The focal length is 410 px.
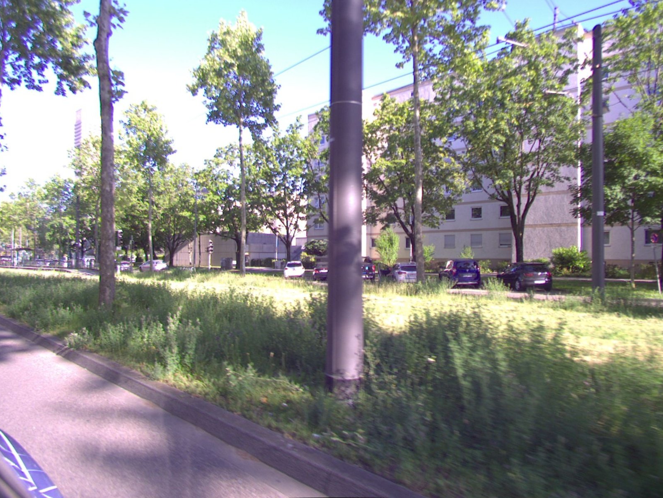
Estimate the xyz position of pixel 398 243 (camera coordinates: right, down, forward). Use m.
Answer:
(7.13, -0.55, 43.98)

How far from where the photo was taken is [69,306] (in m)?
8.23

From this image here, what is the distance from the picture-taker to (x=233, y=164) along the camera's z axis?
53921mm

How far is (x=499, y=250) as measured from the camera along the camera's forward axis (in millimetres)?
39681

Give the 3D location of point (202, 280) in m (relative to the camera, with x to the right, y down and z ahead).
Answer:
(-7.16, 1.69, 23.24)

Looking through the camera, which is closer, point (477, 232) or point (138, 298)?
point (138, 298)

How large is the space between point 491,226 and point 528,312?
31904mm

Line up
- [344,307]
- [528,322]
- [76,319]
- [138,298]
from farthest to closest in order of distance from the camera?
[344,307] → [138,298] → [528,322] → [76,319]

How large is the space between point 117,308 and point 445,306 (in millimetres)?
8487

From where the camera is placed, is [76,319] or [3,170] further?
[3,170]

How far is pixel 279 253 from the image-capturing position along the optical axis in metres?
69.0

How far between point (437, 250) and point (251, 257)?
103 ft

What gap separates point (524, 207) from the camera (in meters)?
36.5

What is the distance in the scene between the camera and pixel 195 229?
49.8 metres

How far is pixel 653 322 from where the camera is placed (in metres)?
8.68

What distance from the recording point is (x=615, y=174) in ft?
59.2

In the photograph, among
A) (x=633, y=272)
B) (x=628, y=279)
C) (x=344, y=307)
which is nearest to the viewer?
(x=344, y=307)

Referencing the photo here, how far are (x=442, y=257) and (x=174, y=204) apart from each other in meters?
40.1

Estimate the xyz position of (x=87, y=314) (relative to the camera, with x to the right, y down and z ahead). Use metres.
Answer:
(-4.85, 1.26, 8.37)

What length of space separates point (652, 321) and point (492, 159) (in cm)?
2036

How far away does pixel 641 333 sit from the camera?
23.4 feet

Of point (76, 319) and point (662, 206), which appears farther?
point (662, 206)

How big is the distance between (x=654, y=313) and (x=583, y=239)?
95.0 ft
